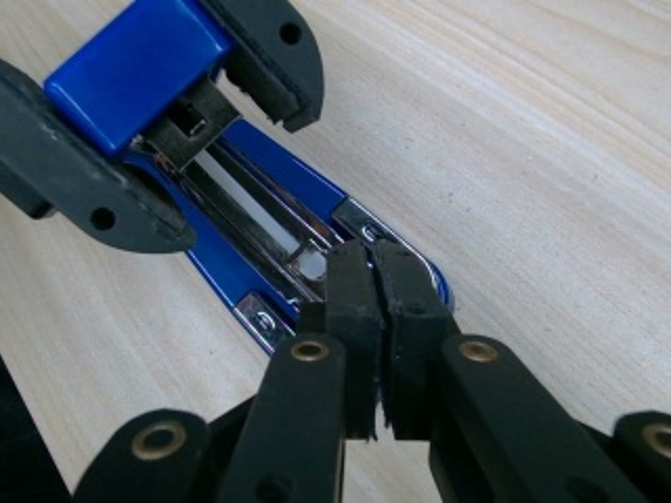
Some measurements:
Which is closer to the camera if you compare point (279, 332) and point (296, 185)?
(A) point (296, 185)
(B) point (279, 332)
(B) point (279, 332)
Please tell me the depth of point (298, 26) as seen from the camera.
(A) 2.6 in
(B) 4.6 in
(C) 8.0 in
(A) 2.6 in
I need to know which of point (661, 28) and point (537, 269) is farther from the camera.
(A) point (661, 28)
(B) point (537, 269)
(A) point (661, 28)
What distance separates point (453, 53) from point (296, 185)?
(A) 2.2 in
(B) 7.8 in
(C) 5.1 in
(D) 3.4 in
(D) 3.4 in
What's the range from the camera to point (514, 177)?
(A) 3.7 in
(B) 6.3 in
(B) 6.3 in
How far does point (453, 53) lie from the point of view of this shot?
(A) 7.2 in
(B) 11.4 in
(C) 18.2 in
(A) 7.2 in
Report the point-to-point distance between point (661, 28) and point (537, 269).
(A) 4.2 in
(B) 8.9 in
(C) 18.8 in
(A) 4.2 in
